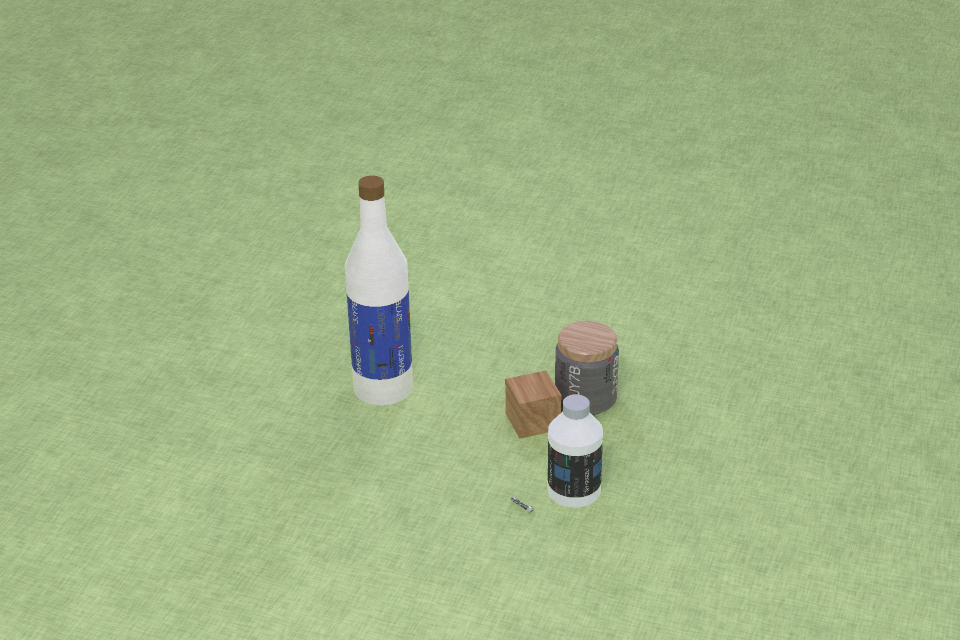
(1) How far into the scene is the jar at pixel (588, 364), counting from the camera?
Solution: 6.6 feet
(2) How far into the scene is the surface at (362, 396), counting from the camera?
Solution: 6.9 feet
(3) How far into the scene is the bottle at pixel (575, 454), counting from the camera?
Solution: 6.2 feet
(4) How far into the scene is the block at pixel (531, 403), counting from the camera?
Solution: 6.6 feet
(5) How far into the scene is the surface at (573, 405), counting from the camera?
Solution: 6.2 feet
